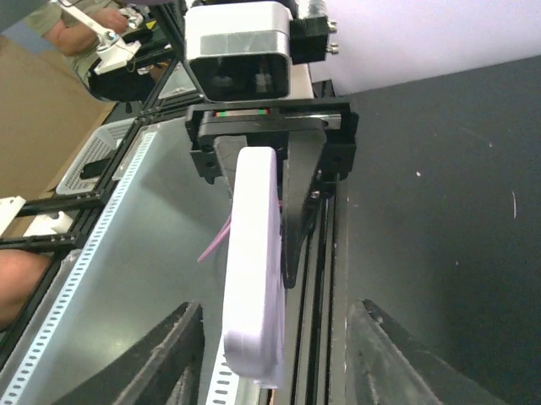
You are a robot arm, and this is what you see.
Distance of the spot at pixel (x=241, y=351) from the lens?
A) 0.239 m
B) 0.088 m
C) 0.145 m
D) 0.054 m

B

please estimate depth for the spot at pixel (x=137, y=63)
A) 2.057 m
B) 0.777 m
C) 0.477 m
D) 1.264 m

D

Which object, the spot at pixel (x=13, y=187) or the spot at pixel (x=414, y=356), has more distance to the camera?
A) the spot at pixel (x=414, y=356)
B) the spot at pixel (x=13, y=187)

B

Give me the difference in range between the spot at pixel (x=396, y=136) and the spot at pixel (x=490, y=319), the first being farther.
A) 0.127 m
B) 0.217 m

B

Say the depth of the spot at pixel (x=264, y=143).
A) 0.101 m
B) 0.187 m

B

Work out how far the spot at pixel (x=264, y=143) is from the spot at pixel (x=241, y=351).
A) 0.247 m
B) 0.031 m
C) 0.123 m
D) 0.061 m

C

